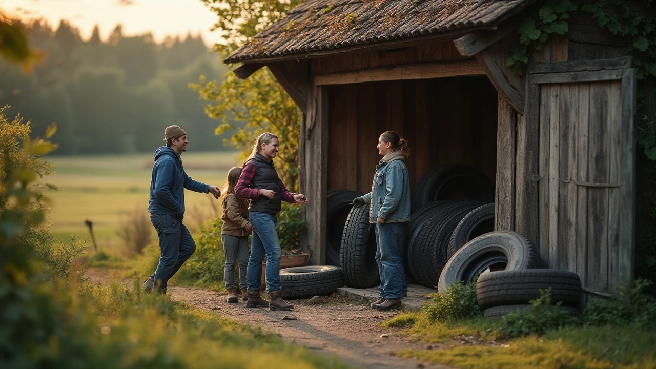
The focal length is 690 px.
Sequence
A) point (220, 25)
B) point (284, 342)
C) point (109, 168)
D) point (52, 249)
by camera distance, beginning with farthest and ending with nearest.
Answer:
point (109, 168), point (220, 25), point (52, 249), point (284, 342)

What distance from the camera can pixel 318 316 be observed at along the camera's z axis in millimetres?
7797

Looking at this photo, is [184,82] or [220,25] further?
[184,82]

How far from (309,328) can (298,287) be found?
183 centimetres

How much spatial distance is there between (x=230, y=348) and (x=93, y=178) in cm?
5294

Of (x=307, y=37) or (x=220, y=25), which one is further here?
(x=220, y=25)

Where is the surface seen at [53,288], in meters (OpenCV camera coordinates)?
(-2.59, 0.98, 6.50)

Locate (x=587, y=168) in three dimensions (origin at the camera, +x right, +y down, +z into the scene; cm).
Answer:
(253, -15, 673)

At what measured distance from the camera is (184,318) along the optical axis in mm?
6117

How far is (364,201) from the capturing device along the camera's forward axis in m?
8.46

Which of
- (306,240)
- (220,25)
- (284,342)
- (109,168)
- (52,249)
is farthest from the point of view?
(109,168)

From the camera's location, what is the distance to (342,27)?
8836mm

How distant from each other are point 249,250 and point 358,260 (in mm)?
2150

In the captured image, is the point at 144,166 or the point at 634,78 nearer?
the point at 634,78

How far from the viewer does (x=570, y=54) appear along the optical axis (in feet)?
23.4

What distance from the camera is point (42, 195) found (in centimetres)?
443

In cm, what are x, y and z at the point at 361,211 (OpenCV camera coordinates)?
(45, 37, 926)

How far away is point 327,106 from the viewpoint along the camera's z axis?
1030 centimetres

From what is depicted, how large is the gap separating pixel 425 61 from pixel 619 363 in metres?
4.43

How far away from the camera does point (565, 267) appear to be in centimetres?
697

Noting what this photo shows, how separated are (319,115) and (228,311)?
3.47 metres

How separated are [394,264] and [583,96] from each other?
273cm

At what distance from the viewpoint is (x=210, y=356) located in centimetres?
399
